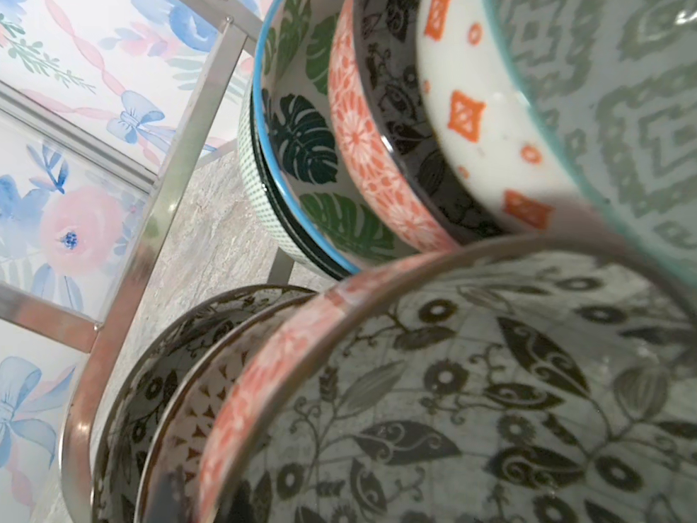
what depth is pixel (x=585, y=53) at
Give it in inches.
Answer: 6.9 in
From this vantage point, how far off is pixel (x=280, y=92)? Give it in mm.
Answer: 155 mm
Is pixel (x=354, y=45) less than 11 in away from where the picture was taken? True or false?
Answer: True
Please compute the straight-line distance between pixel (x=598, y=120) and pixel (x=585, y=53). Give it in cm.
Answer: 2.1 cm
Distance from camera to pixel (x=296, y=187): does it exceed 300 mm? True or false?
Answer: False
